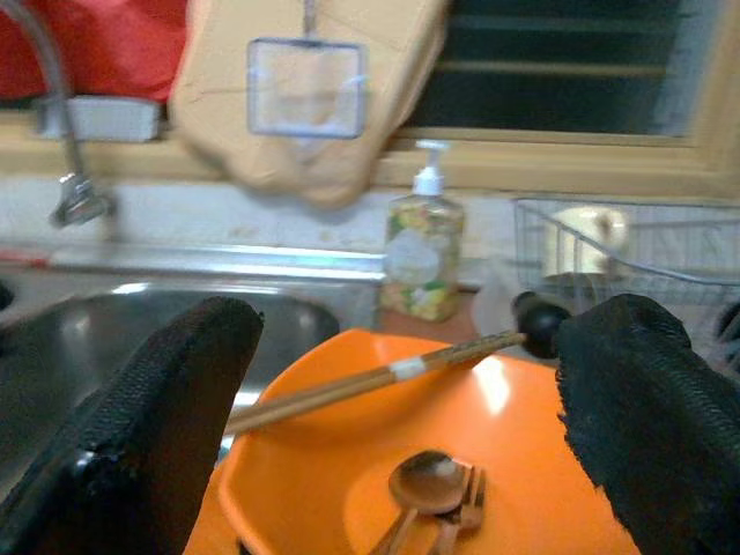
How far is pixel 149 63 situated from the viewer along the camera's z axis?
609 mm

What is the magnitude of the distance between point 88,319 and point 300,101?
35.2 cm

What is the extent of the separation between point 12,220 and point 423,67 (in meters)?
0.599

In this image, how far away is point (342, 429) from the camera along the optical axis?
0.268m

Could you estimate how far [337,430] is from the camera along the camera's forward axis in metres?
0.265

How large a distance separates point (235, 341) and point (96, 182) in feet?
2.111

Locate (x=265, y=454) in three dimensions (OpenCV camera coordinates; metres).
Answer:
(-0.048, 0.086, 0.215)

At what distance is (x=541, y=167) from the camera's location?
581 mm

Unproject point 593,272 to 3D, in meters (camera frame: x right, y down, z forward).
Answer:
(0.223, 0.001, 0.460)

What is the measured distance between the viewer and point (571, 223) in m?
0.489

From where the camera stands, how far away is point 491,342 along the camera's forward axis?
1.001ft

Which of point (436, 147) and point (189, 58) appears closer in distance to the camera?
point (436, 147)

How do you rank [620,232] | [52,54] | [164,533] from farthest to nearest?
[52,54]
[620,232]
[164,533]

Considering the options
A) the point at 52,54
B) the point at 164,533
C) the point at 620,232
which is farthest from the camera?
the point at 52,54

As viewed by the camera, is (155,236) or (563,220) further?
(155,236)

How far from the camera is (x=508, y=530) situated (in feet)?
0.780

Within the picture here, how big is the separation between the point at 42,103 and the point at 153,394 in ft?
2.445

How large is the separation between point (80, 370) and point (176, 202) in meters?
0.237

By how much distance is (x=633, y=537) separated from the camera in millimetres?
72

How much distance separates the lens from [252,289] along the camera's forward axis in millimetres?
550

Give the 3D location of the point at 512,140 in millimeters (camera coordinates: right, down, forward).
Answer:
(193, -175, 621)
